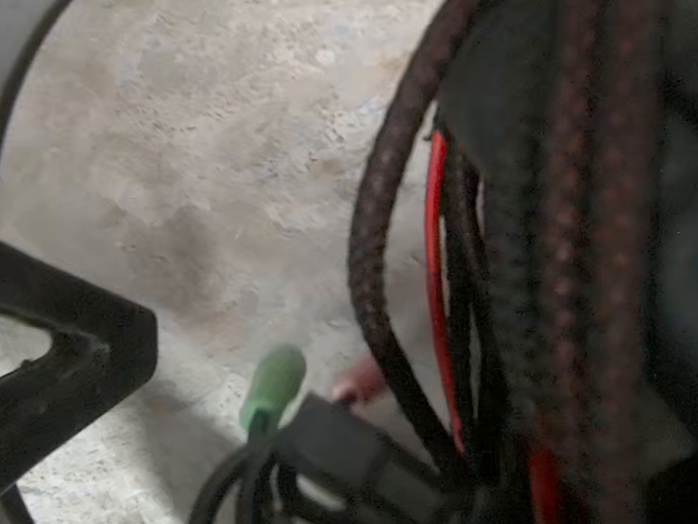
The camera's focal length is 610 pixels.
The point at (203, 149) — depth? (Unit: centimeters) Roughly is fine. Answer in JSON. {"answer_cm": 17}
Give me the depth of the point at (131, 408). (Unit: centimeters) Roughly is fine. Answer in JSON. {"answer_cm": 16}
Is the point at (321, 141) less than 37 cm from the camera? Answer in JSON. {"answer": true}
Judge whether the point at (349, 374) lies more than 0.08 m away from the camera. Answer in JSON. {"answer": true}
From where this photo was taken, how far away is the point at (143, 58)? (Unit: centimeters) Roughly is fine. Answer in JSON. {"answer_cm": 18}
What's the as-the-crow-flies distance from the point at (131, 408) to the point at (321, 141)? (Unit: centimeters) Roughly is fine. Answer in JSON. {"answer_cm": 8}
